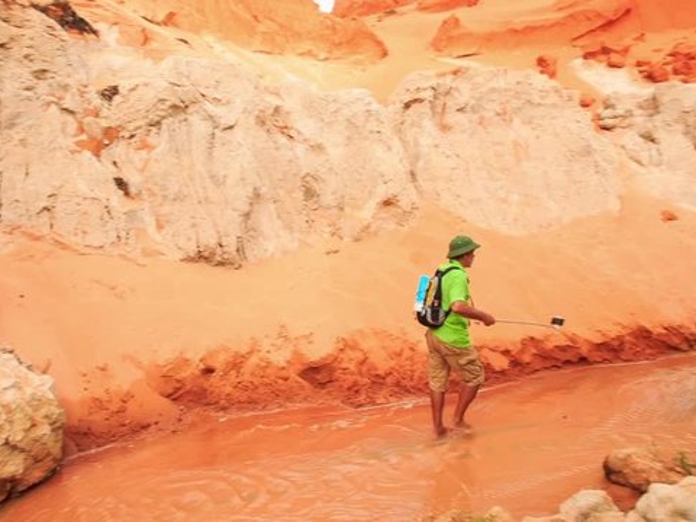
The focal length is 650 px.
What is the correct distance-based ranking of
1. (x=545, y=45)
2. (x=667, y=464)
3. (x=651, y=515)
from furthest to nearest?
(x=545, y=45) → (x=667, y=464) → (x=651, y=515)

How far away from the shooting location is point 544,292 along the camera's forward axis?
6927 mm

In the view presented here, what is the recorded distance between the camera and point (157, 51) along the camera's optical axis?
27.9ft

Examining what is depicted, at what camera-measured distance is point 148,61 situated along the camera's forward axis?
8110 mm

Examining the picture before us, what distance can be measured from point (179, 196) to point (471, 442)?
12.7 ft

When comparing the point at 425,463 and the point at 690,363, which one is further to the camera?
the point at 690,363

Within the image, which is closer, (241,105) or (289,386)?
(289,386)

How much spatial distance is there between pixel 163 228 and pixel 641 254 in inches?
211

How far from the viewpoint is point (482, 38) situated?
41.7 feet

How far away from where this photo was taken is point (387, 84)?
1015 centimetres

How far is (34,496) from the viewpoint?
402 cm

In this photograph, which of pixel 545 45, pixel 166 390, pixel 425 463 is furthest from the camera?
pixel 545 45

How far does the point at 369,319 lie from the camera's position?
20.3 feet

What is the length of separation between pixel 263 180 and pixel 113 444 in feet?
11.2

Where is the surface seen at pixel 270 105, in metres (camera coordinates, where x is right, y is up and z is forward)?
(-0.96, 1.92, 8.00)

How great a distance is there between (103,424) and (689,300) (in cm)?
592

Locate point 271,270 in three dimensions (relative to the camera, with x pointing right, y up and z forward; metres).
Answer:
(-0.77, -0.10, 6.57)

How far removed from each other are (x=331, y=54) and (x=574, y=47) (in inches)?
182

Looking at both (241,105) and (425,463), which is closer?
(425,463)

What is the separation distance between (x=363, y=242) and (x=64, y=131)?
334 centimetres

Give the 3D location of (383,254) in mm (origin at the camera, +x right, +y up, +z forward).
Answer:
(383, 71, 7089)

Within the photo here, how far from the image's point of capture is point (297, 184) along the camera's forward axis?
24.6 ft

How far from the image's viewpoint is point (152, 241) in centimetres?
633
